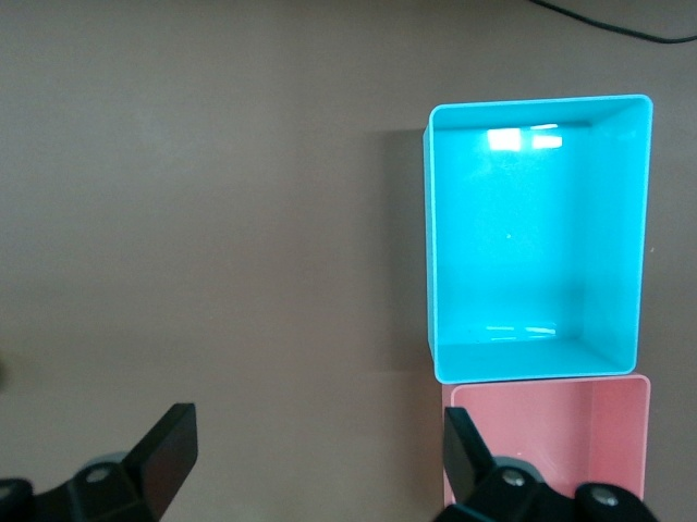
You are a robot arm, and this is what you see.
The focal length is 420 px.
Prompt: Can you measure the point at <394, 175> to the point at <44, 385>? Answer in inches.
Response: 23.0 in

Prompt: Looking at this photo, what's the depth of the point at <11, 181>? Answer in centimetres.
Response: 55.7 cm

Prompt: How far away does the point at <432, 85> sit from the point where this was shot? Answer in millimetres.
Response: 535 mm

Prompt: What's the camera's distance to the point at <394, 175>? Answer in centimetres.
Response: 55.4 cm

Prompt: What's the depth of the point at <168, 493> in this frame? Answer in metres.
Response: 0.126 m

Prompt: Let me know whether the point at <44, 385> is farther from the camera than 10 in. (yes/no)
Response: Yes

